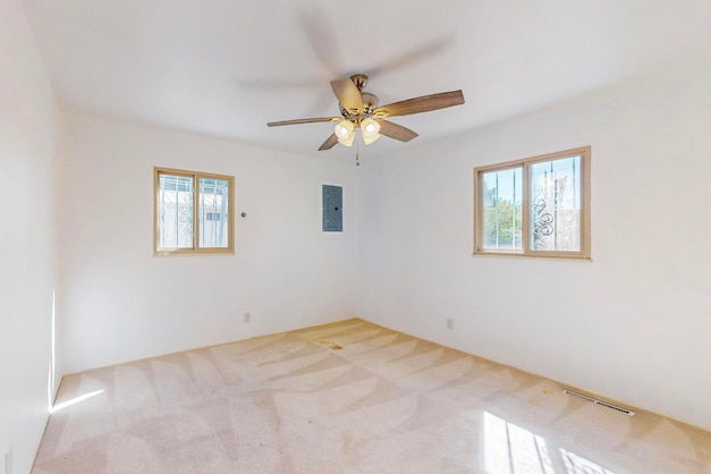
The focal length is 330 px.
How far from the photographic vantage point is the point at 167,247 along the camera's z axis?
12.0 ft

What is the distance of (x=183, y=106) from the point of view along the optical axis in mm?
2936

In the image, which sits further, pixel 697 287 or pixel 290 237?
pixel 290 237

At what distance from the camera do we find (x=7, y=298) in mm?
1491

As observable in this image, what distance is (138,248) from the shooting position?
344 centimetres

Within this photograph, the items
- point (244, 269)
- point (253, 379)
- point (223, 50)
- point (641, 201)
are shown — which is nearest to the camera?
point (223, 50)

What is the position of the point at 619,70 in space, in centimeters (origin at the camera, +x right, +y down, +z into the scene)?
(185, -117, 236)

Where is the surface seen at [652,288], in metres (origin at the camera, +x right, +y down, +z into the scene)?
(2.16, 0.38, 2.44)

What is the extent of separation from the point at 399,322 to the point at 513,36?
3453 millimetres

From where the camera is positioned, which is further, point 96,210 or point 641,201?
point 96,210

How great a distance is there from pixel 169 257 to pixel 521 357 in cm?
375

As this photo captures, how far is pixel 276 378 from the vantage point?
9.88ft

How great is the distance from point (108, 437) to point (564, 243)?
3.73 metres

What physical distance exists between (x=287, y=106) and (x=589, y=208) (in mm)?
2673

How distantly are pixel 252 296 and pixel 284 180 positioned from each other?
1559 mm

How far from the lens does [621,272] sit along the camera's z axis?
8.46 feet

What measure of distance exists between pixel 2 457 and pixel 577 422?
315cm

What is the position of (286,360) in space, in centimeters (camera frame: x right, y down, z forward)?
(-72, 128, 346)

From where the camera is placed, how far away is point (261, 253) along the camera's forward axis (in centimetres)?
428

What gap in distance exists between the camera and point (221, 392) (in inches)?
107

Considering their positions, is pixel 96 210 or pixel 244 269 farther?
pixel 244 269

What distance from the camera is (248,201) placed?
416 cm

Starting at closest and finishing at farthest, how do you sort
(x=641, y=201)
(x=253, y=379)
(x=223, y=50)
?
(x=223, y=50) < (x=641, y=201) < (x=253, y=379)
